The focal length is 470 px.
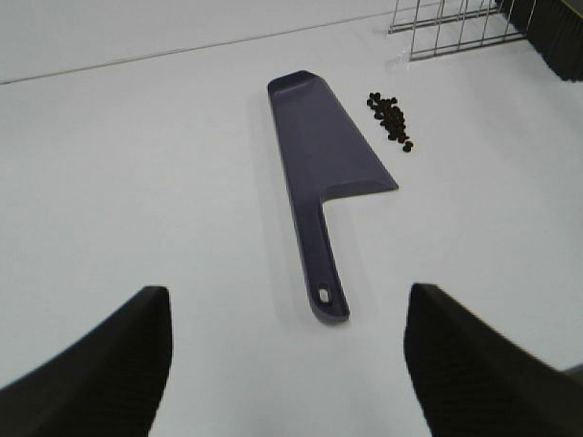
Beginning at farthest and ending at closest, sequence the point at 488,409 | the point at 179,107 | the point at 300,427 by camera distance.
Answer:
the point at 179,107, the point at 300,427, the point at 488,409

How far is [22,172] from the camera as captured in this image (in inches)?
20.95

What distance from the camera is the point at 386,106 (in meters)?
0.581

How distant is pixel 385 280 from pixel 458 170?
0.167 metres

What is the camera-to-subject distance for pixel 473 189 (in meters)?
0.500

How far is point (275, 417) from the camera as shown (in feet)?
1.196

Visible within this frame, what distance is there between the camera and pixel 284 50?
673 mm

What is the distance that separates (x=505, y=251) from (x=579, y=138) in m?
0.198

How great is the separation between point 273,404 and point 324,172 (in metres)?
0.237

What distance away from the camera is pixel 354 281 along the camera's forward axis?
17.13 inches

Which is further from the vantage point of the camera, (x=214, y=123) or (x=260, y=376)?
(x=214, y=123)

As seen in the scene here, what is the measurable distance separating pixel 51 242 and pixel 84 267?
50mm

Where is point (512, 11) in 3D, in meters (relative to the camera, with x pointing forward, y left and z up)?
(0.667, -0.313, 0.295)

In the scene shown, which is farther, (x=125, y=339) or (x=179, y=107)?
(x=179, y=107)

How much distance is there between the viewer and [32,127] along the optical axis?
0.580m

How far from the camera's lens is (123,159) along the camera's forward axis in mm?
541

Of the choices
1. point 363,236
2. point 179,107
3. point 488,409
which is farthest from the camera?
point 179,107

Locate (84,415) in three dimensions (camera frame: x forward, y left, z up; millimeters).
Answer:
(74, 31, -30)

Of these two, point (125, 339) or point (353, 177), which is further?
point (353, 177)

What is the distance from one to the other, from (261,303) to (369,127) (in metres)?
0.261

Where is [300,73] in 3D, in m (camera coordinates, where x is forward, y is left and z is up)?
(0.596, -0.011, 0.185)

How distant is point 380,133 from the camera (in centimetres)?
55.6

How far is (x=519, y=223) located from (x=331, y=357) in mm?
234
